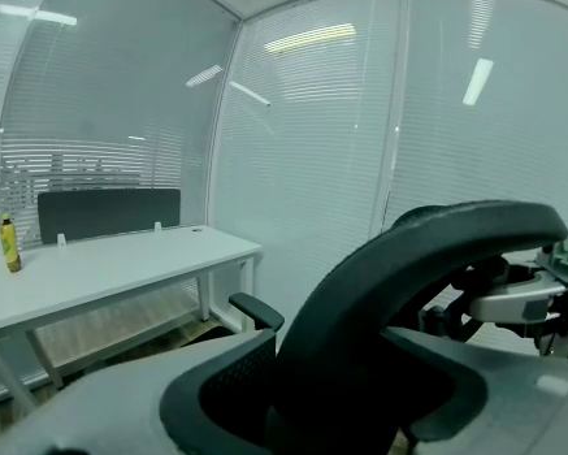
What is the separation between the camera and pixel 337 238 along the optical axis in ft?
2.94

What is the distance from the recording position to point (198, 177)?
4.530 ft

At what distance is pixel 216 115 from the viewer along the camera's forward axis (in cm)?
134.4

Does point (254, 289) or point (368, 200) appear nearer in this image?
point (368, 200)

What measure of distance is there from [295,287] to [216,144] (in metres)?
1.12

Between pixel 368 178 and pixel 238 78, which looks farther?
pixel 238 78

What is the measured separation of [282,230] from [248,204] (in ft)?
0.95

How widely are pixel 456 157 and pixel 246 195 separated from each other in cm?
111.5

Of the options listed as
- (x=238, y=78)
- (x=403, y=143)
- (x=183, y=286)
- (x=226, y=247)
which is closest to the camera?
(x=403, y=143)

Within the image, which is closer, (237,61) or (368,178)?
(368,178)

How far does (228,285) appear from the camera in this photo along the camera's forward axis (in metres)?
1.45

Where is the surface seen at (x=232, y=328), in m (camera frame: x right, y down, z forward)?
(-0.434, 0.786, 1.463)

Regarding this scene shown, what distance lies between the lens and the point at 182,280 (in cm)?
79.4

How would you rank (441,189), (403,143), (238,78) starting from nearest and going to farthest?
(441,189)
(403,143)
(238,78)

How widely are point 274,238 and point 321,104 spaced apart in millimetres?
751

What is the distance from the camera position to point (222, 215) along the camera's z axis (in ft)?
4.47

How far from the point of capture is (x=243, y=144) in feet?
3.95

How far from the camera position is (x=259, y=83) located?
43.73 inches

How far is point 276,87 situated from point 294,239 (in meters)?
0.89

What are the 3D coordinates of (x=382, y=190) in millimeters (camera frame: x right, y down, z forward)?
(416, -164, 758)

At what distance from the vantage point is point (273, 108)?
1054mm

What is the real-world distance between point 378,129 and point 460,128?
0.35m

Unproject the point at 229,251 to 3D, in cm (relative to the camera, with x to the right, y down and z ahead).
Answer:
(-27.8, 12.0, 99.9)
